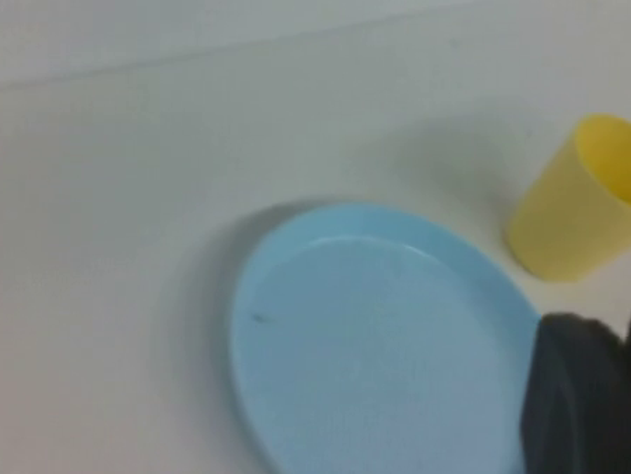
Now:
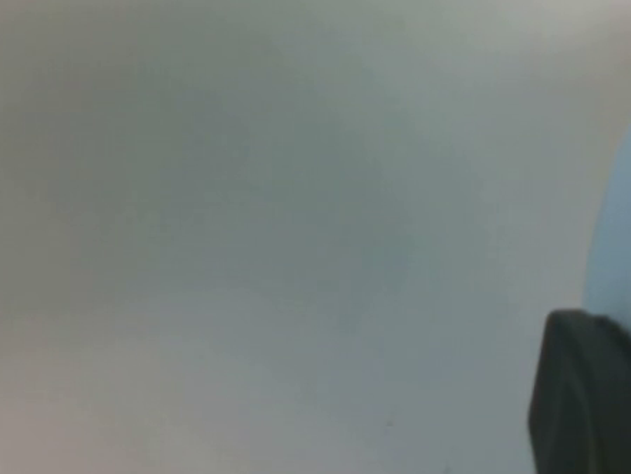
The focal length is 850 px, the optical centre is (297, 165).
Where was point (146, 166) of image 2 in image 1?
[129, 205]
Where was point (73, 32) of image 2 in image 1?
[93, 146]
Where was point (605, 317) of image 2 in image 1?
on the gripper
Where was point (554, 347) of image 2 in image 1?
on the gripper
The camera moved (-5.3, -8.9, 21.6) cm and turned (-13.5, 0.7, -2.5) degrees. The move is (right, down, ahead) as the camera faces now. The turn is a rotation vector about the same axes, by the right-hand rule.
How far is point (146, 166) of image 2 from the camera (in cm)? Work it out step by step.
In image 1: (129, 205)
Lens distortion: small
Without the rotation = (129, 205) rotated by (13.5, -0.7, 2.5) degrees = (118, -5)
Disparity in y = -5 - 166 = -171 px
Pixels from centre = -5 - 165 = -170 px
Depth = (focal length × move down - pixels from centre × move ahead) / disparity = (850 × (-8.9) - (-170) × 21.6) / (-171) = (-7565 - (-3672)) / (-171) = -3893 / (-171) = 22.8 cm
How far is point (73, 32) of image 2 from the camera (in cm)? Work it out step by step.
In image 1: (93, 146)
Lens distortion: small
Without the rotation = (93, 146) rotated by (13.5, -0.7, 2.5) degrees = (80, -69)
Disparity in y = -69 - 32 = -101 px
Pixels from centre = -69 - 165 = -234 px
Depth = (focal length × move down - pixels from centre × move ahead) / disparity = (850 × (-8.9) - (-234) × 21.6) / (-101) = (-7565 - (-5054.4)) / (-101) = -2510.6 / (-101) = 24.9 cm
